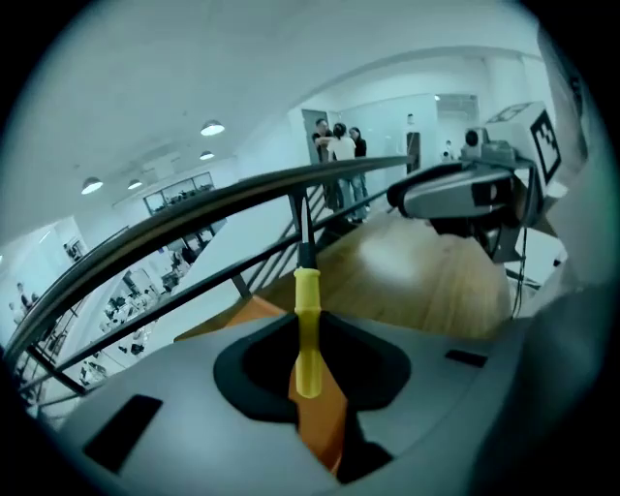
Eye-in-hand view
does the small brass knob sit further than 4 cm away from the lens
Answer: I can't answer that: there isn't a small brass knob in the photo.
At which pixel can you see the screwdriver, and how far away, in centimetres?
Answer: (x=306, y=320), 8 cm
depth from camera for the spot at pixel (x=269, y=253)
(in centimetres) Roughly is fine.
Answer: 47 cm
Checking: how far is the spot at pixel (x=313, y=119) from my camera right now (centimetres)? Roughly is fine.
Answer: 279 cm
